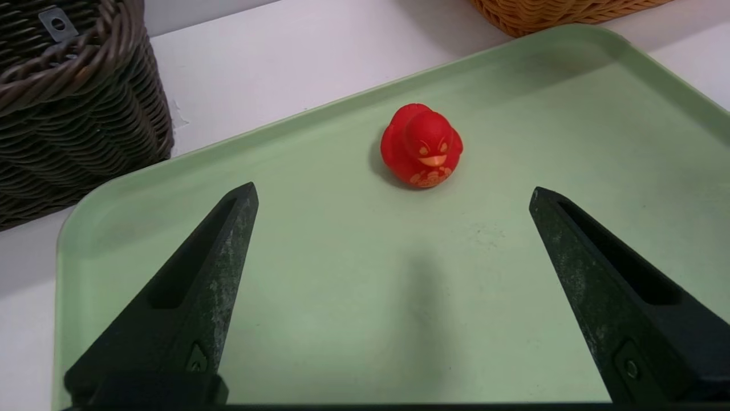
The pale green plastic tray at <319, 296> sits 18.6 centimeters from the camera.
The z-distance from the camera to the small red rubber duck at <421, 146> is 18.9 centimeters.
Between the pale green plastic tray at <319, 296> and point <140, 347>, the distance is 12.4 centimeters.
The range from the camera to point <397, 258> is 19.4 centimeters.
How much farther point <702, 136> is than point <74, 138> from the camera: 4.9 centimeters.
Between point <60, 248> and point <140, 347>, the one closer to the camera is point <140, 347>.
